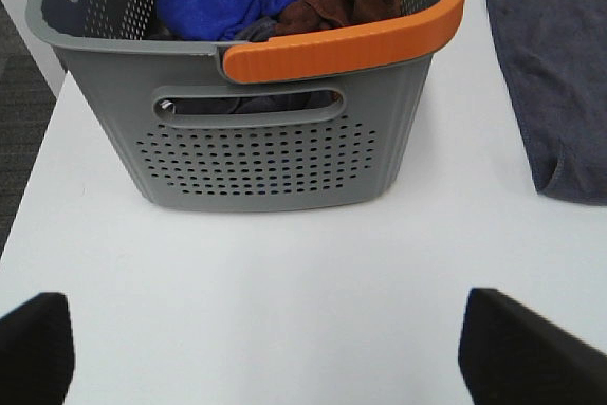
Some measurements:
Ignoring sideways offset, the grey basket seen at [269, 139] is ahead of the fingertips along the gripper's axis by 9.3 in.
